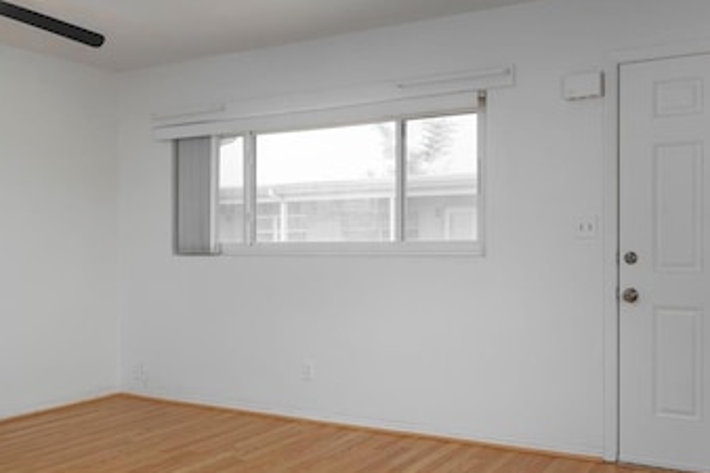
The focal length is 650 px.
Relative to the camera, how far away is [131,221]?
5676 mm

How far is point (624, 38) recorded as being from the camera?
11.0 ft

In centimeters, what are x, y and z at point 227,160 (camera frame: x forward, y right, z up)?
(518, -94, 58)

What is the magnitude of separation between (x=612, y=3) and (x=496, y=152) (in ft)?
3.42

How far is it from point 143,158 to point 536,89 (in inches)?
132

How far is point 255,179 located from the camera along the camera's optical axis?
5029 mm

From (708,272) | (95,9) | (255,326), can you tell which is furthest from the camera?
(255,326)

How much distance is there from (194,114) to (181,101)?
234mm

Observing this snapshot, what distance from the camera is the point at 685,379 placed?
10.4ft

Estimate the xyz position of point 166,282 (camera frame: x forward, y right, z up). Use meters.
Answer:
(5.45, -1.44, -0.36)

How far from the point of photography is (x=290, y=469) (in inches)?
142

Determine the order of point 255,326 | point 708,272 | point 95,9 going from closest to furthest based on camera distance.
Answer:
point 708,272 < point 95,9 < point 255,326

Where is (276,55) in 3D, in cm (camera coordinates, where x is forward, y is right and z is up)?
(477, -53, 129)

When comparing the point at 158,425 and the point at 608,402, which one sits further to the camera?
the point at 158,425

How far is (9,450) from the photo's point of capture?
13.9 feet

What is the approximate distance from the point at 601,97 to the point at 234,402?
3372 millimetres

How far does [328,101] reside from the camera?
448 cm

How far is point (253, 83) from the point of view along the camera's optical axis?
4.90 meters

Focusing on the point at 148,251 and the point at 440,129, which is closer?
the point at 440,129

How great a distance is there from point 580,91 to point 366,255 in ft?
5.63

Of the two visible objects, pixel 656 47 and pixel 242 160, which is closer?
pixel 656 47

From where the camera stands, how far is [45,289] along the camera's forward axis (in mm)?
5272

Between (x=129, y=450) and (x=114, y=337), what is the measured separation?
1.77 meters
